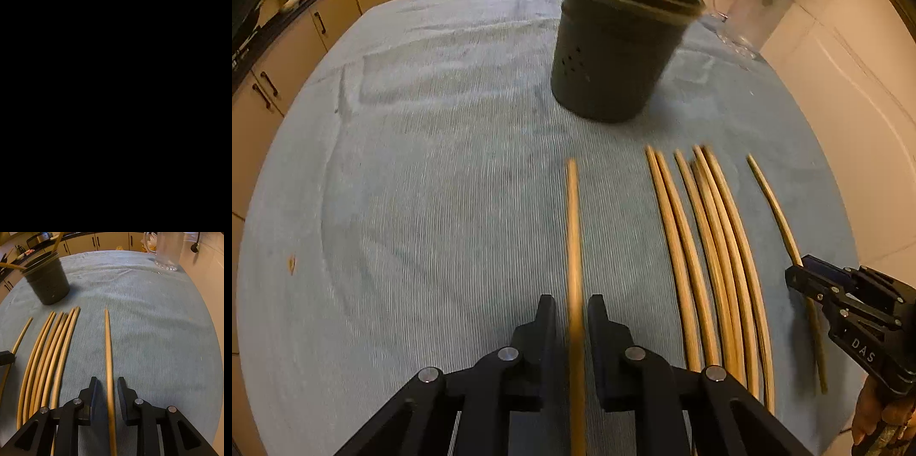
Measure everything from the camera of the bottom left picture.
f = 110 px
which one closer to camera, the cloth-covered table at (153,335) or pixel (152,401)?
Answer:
Should be pixel (152,401).
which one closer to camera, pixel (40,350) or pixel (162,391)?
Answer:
Should be pixel (162,391).
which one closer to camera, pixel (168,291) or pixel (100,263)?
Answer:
Should be pixel (168,291).
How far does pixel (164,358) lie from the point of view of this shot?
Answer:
I'd estimate 134 millimetres.
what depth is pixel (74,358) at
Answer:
It's roughly 141 millimetres from the lens.
